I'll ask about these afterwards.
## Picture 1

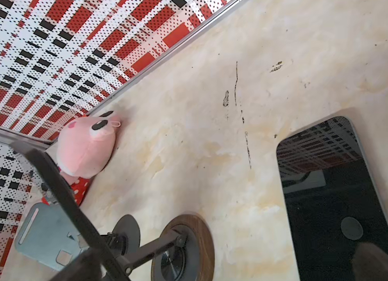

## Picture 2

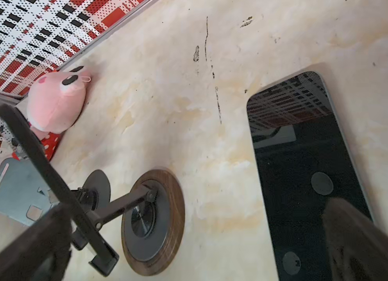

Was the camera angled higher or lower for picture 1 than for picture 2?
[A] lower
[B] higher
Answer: B
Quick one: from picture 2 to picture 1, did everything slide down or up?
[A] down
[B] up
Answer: A
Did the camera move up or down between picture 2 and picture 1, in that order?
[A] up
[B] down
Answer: A
